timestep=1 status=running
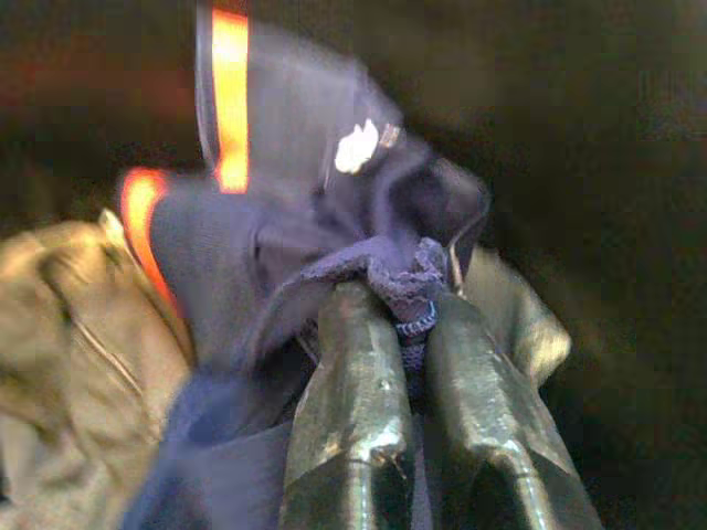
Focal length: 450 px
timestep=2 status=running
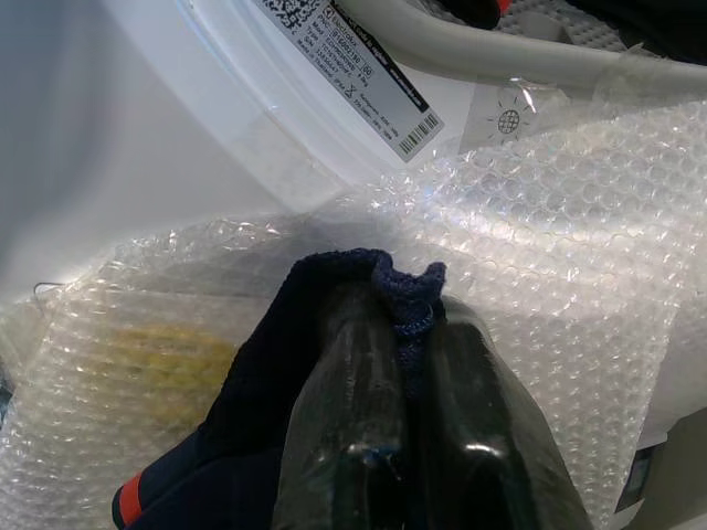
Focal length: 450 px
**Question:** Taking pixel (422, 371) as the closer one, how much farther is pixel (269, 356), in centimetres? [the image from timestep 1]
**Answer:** 2.8

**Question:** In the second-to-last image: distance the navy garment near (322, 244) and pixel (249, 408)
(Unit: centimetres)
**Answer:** 4.1

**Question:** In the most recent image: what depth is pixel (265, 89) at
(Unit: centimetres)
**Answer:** 17.6

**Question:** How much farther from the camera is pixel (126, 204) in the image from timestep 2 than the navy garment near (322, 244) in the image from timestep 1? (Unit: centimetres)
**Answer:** 6.8

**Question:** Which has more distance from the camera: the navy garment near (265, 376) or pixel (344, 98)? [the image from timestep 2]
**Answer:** pixel (344, 98)

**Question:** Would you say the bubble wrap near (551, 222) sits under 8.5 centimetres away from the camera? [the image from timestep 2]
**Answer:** no

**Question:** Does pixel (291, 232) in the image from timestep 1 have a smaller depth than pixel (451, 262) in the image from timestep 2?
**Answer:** yes

